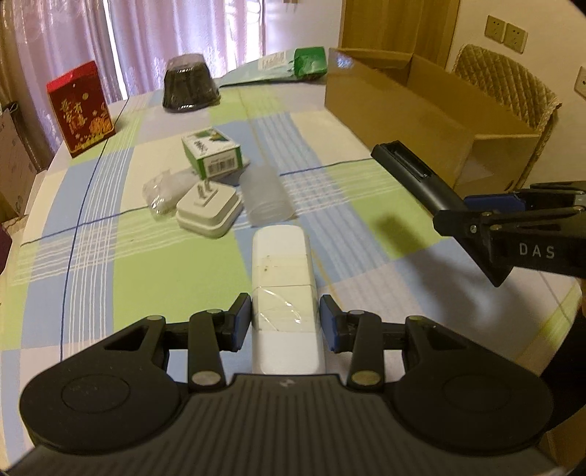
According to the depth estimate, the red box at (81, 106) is 34.8 cm from the camera.
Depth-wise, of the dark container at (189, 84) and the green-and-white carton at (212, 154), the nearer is the green-and-white carton.
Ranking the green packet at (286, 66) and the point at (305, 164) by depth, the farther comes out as the green packet at (286, 66).
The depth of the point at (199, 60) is 47.2 cm.
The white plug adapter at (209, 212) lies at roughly 27.8 cm from the camera.
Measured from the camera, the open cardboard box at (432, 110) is 25.2 cm away.
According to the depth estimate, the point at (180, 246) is 28.1 cm from the camera.
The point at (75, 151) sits 39.0 cm from the camera.
